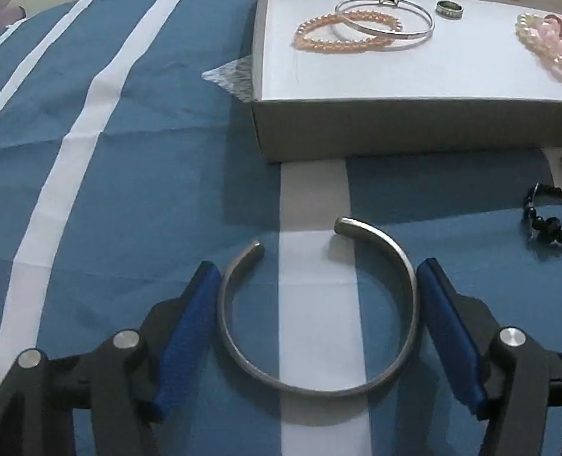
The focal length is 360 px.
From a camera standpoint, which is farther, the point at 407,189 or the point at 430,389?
the point at 407,189

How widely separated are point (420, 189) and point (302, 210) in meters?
0.050

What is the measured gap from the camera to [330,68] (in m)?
0.187

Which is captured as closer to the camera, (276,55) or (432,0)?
(276,55)

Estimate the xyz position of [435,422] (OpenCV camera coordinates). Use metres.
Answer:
(0.047, 0.065, 0.097)

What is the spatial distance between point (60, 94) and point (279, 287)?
21.1 cm

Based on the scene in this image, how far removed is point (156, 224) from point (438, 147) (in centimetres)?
12.7

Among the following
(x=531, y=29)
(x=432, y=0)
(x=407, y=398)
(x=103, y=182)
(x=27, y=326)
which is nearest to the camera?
(x=407, y=398)

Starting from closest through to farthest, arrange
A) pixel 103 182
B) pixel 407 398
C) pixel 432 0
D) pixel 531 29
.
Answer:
pixel 407 398 → pixel 103 182 → pixel 531 29 → pixel 432 0

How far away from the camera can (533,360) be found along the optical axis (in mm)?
62

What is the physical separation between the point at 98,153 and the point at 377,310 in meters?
0.156

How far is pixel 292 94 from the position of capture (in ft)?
0.578

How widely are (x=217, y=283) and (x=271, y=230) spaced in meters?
0.031

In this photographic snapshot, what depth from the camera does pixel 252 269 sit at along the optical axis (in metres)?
0.132

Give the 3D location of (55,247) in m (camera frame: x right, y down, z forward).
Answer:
(-0.106, 0.013, 0.144)

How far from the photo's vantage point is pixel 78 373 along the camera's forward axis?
0.070m

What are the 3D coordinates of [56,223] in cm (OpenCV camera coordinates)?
(-11.0, 0.1, 15.1)

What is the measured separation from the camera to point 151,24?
0.245 metres

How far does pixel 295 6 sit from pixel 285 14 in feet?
0.050

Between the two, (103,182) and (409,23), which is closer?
(103,182)

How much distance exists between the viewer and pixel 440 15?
0.216 metres

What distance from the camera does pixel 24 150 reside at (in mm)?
182

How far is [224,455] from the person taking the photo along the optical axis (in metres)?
0.099
